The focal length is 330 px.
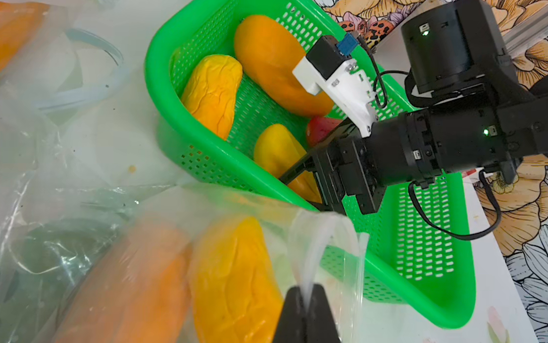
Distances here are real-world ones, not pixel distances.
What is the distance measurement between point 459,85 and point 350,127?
9.9 centimetres

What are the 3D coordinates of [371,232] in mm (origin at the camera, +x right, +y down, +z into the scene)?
(126, 71, 433)

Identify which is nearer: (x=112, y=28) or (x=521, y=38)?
(x=112, y=28)

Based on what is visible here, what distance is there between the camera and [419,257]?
40.3 cm

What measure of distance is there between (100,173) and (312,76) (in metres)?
0.192

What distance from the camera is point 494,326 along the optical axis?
0.512m

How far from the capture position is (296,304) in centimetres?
9.0

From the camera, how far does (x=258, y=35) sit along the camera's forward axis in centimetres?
37.2

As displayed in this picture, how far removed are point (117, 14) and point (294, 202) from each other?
10.46 inches

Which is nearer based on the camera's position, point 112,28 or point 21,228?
point 21,228

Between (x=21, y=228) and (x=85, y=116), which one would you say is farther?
(x=85, y=116)

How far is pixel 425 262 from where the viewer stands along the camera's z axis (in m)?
0.393

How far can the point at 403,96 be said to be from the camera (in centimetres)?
43.8

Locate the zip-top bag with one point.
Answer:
(327,242)

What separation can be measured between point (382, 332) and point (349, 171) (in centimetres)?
20.6

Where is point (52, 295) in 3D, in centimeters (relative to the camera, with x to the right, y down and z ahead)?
(-14.1, 7.2, 24.6)

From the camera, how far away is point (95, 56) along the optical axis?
322mm

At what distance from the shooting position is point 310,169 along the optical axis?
0.294 m
